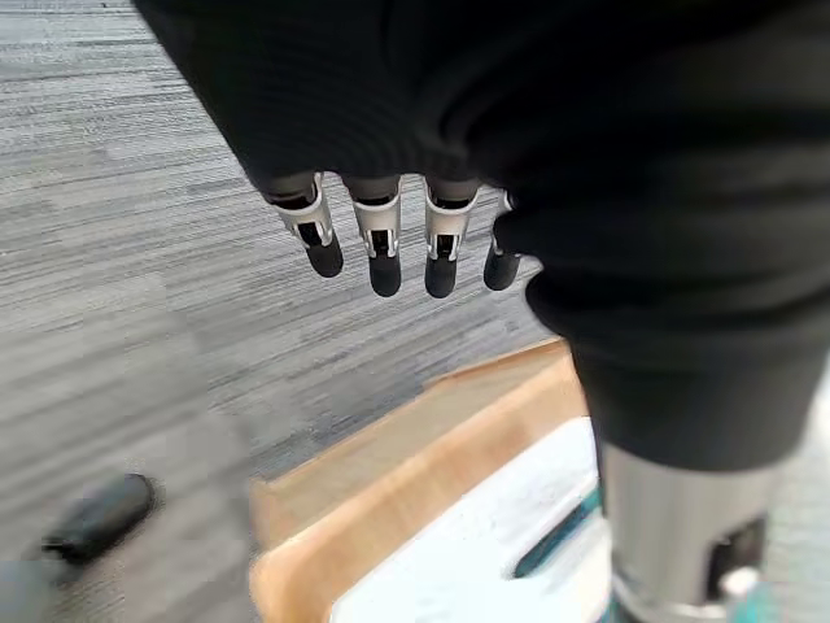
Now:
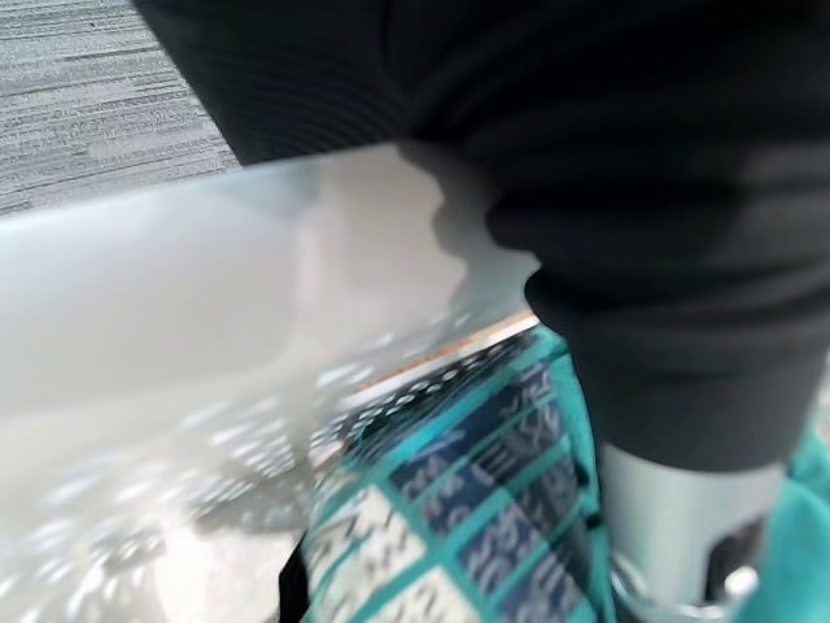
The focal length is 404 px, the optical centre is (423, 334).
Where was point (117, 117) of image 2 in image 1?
[134, 114]
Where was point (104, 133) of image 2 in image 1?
[121, 130]
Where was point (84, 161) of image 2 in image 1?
[103, 160]
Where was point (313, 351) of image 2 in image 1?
[582, 542]
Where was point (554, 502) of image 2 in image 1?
hidden
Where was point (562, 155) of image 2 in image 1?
on the gripper
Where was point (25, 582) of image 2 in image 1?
out of view
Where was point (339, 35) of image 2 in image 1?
on the gripper
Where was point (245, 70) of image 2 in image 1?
on the gripper
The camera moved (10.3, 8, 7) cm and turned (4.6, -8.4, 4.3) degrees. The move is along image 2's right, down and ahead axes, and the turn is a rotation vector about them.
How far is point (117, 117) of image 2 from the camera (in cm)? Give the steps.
Match in image 1: (134, 114)
Lens distortion: small
Without the rotation = (134, 114) rotated by (-4.6, 8.4, -4.3) degrees = (211, 188)
Disparity in x = 211 - 117 = 94 px
Pixels from centre = 211 - 423 = -212 px
Depth = (focal length * move right - pixels from centre * move ahead) / disparity = (404 * 10.3 - (-212) * 7) / 94 = (4161.2 - (-1484)) / 94 = 5645.2 / 94 = 60.1 cm
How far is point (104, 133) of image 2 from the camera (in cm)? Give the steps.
Match in image 1: (121, 130)
Lens distortion: small
Without the rotation = (121, 130) rotated by (-4.6, 8.4, -4.3) degrees = (201, 203)
Disparity in x = 201 - 104 = 97 px
Pixels from centre = 201 - 423 = -222 px
Depth = (focal length * move right - pixels from centre * move ahead) / disparity = (404 * 10.3 - (-222) * 7) / 97 = (4161.2 - (-1554)) / 97 = 5715.2 / 97 = 58.9 cm
